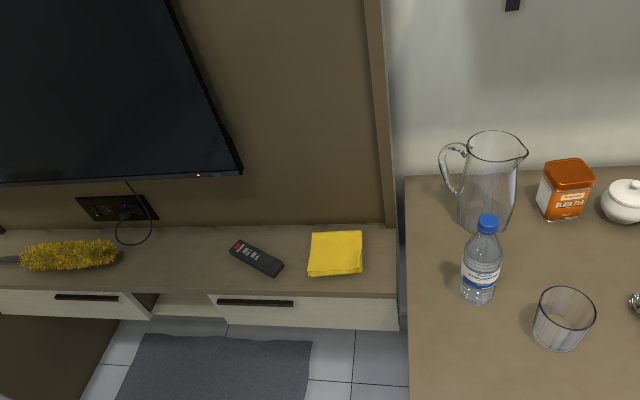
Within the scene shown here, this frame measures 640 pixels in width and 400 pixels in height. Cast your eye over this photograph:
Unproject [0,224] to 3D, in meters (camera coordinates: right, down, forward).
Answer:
(-1.126, 0.086, 1.360)

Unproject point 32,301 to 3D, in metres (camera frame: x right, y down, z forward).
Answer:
(-0.940, 0.332, 1.262)

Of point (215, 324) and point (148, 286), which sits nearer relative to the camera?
point (148, 286)

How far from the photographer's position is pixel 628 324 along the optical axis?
67.3 cm

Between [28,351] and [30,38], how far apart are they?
1.284 m

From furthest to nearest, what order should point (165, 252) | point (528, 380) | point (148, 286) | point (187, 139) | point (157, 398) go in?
point (157, 398) → point (165, 252) → point (148, 286) → point (187, 139) → point (528, 380)

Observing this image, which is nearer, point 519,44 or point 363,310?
point 519,44

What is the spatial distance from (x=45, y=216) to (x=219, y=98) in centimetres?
85.9

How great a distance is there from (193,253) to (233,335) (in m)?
0.788

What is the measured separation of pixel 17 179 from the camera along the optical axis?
1.046m

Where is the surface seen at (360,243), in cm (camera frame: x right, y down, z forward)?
(10.7, 11.5, 102.4)

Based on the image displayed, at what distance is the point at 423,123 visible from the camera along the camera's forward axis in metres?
0.924

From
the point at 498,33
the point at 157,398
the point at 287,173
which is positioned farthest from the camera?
the point at 157,398

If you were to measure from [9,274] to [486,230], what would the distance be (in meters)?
1.396

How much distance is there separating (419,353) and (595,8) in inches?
27.77

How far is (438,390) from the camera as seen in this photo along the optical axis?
655 mm

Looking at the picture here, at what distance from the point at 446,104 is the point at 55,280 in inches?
47.70

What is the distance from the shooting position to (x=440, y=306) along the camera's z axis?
2.495 ft

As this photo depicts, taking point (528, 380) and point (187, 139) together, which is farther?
point (187, 139)

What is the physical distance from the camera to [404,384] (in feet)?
4.884

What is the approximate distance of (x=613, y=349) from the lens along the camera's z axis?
65.0 cm

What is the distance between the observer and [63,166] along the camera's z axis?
98.3 centimetres

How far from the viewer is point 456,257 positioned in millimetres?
833
